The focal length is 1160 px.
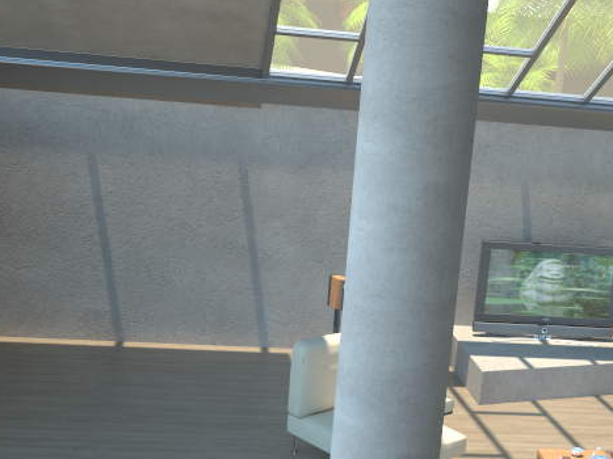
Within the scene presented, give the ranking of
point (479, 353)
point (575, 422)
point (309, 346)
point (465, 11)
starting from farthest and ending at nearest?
point (479, 353), point (575, 422), point (309, 346), point (465, 11)

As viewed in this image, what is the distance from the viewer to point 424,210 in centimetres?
367

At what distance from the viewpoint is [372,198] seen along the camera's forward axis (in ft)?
12.2

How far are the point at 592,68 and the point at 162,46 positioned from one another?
3.83 metres

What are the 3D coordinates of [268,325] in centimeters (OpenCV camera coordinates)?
(-40, 104, 1258)

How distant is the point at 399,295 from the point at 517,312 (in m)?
8.85

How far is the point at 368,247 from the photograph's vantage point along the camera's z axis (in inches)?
148

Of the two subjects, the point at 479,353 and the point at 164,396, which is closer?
the point at 164,396

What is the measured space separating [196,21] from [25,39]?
1596 millimetres

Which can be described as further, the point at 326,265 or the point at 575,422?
the point at 326,265

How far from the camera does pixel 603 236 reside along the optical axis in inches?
497

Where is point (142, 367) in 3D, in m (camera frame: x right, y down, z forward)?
(-1.62, 1.38, 11.73)

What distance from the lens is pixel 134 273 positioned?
12.4 metres

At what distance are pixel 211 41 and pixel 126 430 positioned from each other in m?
3.44

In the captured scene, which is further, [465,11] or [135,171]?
[135,171]

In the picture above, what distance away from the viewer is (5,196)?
39.7ft

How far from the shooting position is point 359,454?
3871mm

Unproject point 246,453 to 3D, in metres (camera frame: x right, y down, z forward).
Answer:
(-0.50, 1.87, 9.78)

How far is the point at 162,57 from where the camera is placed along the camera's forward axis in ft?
35.0

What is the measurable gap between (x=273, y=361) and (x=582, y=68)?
14.4 feet

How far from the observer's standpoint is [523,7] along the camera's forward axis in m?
9.31

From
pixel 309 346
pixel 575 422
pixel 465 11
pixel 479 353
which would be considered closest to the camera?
pixel 465 11

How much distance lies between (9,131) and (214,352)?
9.90ft
